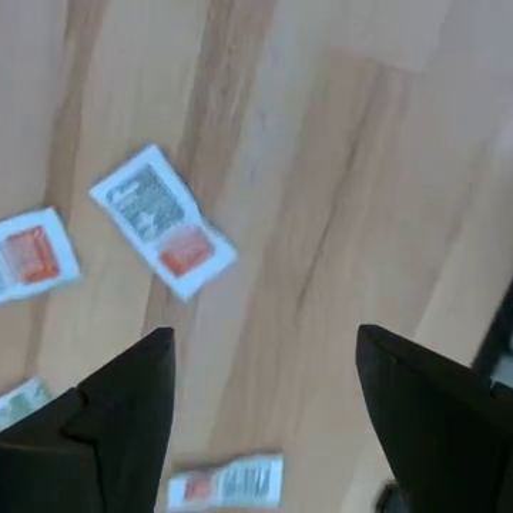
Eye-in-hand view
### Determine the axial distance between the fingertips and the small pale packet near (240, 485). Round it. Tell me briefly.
4 in from the fingertips.

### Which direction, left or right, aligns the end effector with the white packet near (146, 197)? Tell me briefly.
It's left for the white packet near (146, 197).

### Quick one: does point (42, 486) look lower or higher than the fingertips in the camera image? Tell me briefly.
In the camera image, point (42, 486) appears lower than the fingertips.

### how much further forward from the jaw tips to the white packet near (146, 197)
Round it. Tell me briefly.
3 in.

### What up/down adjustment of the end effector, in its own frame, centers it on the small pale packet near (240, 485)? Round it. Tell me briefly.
Go 6 in down.

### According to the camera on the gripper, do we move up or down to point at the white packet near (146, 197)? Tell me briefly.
Needs to go up.

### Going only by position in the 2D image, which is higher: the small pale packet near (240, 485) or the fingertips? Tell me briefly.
The fingertips are higher in the 2D image.

